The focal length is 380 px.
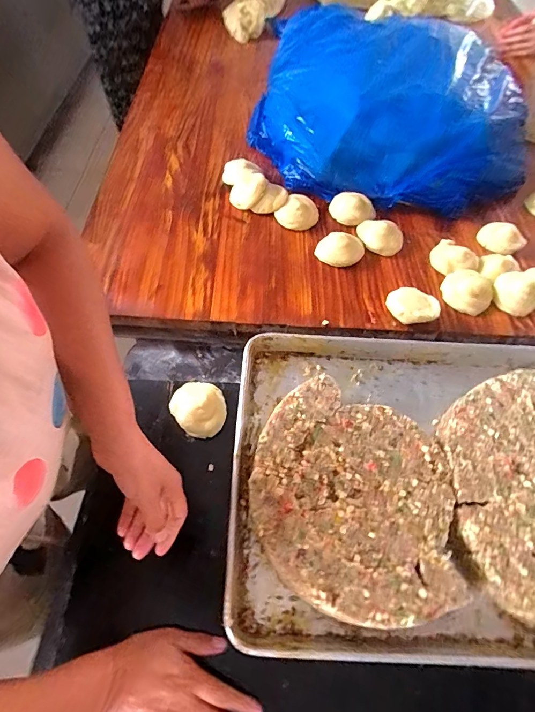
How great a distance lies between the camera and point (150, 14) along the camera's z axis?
1255 millimetres

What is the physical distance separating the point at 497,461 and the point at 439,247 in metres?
0.41

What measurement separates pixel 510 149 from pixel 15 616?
46.10 inches

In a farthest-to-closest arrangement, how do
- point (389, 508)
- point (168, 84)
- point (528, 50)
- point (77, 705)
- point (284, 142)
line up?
point (528, 50) > point (168, 84) > point (284, 142) > point (389, 508) > point (77, 705)

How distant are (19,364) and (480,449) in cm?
53.3

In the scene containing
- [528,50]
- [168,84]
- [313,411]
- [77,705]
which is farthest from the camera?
[528,50]

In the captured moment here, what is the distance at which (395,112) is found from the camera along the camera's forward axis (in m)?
0.81

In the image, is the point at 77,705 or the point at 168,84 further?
the point at 168,84

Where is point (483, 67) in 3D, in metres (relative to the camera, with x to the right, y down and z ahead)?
(0.516, -0.688, 0.917)

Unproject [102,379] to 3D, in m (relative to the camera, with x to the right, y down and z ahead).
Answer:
(-0.158, 0.022, 0.366)

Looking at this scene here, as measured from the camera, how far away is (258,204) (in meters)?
0.76

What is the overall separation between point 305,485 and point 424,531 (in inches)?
5.90

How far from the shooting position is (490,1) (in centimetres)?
137.2

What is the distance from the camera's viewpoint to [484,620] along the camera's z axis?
18.12 inches

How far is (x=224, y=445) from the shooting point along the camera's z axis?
62.9cm

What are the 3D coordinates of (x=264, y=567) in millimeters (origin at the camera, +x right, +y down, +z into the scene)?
(-4, 263, 477)

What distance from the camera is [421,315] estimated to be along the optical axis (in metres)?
0.61

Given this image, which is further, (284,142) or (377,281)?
(284,142)

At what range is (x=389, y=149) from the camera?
73.9 cm

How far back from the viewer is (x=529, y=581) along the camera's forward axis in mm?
440

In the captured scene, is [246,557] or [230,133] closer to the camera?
[246,557]

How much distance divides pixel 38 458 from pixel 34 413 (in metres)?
0.04

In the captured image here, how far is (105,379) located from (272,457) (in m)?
0.23
